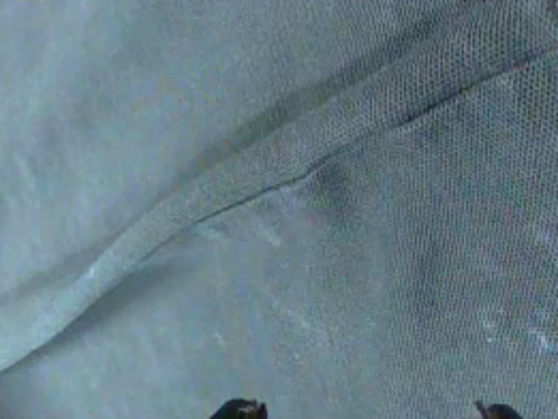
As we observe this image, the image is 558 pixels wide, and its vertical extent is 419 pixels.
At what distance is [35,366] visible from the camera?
0.321 m

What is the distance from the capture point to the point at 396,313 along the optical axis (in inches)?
6.18

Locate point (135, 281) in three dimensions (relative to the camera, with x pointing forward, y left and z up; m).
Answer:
(0.237, 0.046, -0.023)

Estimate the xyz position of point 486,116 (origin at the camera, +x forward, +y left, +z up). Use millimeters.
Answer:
(126, -39, 17)

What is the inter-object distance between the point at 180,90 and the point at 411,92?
76 mm

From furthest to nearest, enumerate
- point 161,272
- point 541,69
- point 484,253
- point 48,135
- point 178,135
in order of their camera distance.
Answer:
point 48,135 > point 161,272 > point 178,135 > point 484,253 > point 541,69

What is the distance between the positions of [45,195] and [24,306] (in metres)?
0.061

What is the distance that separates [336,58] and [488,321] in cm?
6.4

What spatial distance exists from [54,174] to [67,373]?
9.0cm

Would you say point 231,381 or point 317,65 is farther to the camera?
point 231,381

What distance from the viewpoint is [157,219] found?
213 millimetres

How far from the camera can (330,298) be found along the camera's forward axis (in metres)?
0.172

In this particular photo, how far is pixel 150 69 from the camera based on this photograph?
198 millimetres

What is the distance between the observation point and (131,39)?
0.200 metres

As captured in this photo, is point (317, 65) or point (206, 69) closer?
point (317, 65)

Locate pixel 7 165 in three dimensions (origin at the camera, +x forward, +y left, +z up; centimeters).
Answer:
(28.1, 10.3, 1.7)

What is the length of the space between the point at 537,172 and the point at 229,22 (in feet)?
0.278

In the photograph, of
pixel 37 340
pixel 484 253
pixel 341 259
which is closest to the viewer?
pixel 484 253

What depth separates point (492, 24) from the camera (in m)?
0.119

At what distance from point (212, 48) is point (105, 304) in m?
0.118

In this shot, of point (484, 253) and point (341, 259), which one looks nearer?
point (484, 253)

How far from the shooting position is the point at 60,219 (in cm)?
26.2

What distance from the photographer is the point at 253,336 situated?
199mm
